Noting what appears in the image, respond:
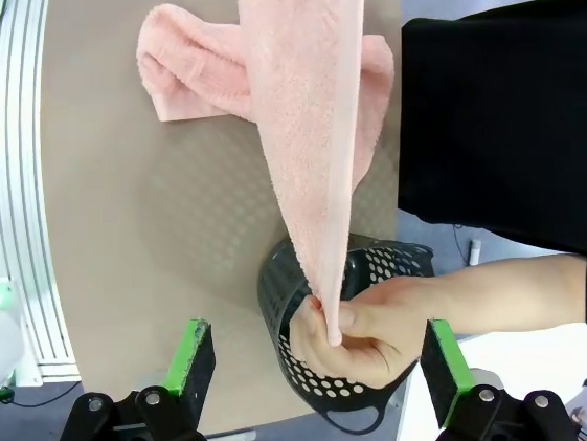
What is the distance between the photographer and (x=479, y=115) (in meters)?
0.496

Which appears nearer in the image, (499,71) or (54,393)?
(499,71)

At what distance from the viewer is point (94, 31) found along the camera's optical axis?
1.498 feet

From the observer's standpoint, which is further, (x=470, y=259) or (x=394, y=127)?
(x=470, y=259)

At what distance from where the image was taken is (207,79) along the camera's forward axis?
497 mm

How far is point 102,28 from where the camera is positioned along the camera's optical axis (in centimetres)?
45.9

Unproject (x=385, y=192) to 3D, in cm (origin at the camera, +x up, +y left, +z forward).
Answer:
(5.2, -16.8, 67.6)

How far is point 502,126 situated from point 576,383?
1.498 meters

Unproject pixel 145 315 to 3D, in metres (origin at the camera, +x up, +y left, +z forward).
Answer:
(-0.153, 0.241, 0.571)

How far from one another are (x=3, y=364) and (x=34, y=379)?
0.466ft

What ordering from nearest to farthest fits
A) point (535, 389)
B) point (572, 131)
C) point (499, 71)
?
point (572, 131) < point (499, 71) < point (535, 389)

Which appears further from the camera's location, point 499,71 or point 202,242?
point 202,242

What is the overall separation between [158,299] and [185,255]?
3.40 inches

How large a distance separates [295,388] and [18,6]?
82.5 centimetres

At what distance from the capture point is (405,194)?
2.351ft

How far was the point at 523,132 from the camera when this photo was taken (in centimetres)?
43.0

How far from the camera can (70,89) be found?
18.28 inches

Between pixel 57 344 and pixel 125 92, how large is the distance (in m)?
0.535

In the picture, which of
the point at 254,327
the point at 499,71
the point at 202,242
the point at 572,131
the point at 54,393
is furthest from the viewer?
the point at 54,393

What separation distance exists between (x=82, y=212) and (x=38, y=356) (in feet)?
1.328

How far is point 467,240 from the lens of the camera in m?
2.003

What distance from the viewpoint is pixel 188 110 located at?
0.519 meters

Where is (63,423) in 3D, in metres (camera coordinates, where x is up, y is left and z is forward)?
(-0.997, 1.157, 1.440)
